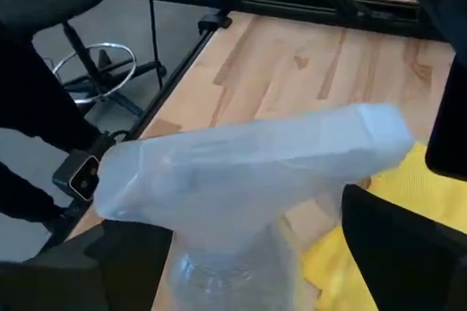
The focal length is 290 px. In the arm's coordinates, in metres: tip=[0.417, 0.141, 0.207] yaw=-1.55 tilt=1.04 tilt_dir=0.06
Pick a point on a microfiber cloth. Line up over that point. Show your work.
Microfiber cloth: pixel (442, 198)
Going straight down, the gripper lands at: (259, 200)
Error right in the picture ~ 0.212 m
Error up in the picture ~ 0.109 m
Picture right, in the arm's axes = (cos(yaw), sin(yaw)) = (cos(-1.55), sin(-1.55)) = (0.021, -1.000)
Picture up, in the arm's axes = (-sin(yaw), cos(yaw)) = (1.000, 0.021)
Move = error right * picture right + error up * picture up = 0.212 * (0.021, -1.000) + 0.109 * (1.000, 0.021) = (0.113, -0.210) m
Goal = tip + move = (0.417, 0.141) + (0.113, -0.210) = (0.530, -0.069) m
Length of the move = sqrt(0.113**2 + (-0.210)**2) = 0.238 m
Lined up before moving (within 0.02 m)? 0.238 >= 0.02, so no
